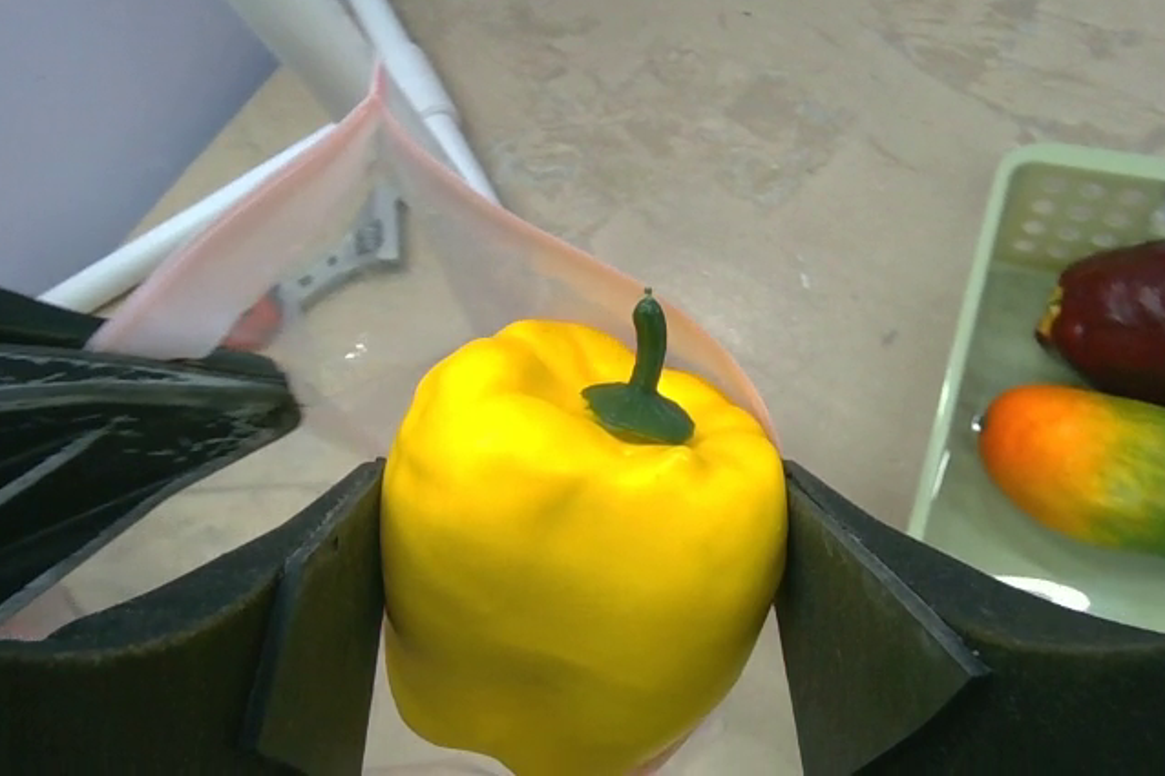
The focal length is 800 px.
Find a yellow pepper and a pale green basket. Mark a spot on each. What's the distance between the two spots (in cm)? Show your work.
Yellow pepper: at (587, 503), depth ≈ 11.6 cm
Pale green basket: at (1081, 201), depth ≈ 33.9 cm
Gap in the image plane ≈ 22.9 cm
Depth gap = 33.9 - 11.6 = 22.3 cm
Total distance = sqrt(gap in the image plane^2 + depth gap^2) = sqrt(22.9^2 + 22.3^2) = 32.0 cm
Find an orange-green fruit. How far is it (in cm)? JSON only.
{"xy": [1134, 475], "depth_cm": 29.9}
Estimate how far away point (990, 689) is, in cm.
6.7
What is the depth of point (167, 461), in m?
0.150
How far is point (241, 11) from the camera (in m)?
0.222
